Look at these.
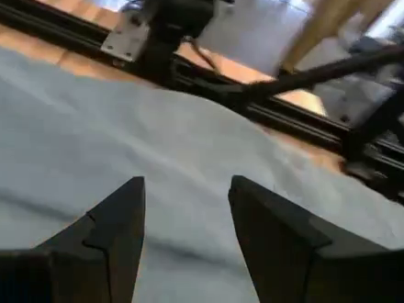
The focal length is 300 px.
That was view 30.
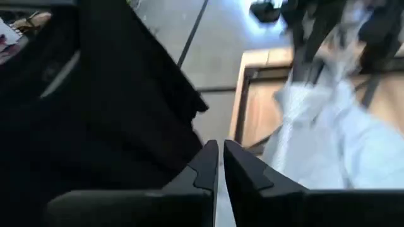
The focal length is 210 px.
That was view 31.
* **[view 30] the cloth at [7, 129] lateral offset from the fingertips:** Left by 15.8 centimeters.
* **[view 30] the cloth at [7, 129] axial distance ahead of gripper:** 16.7 centimeters.
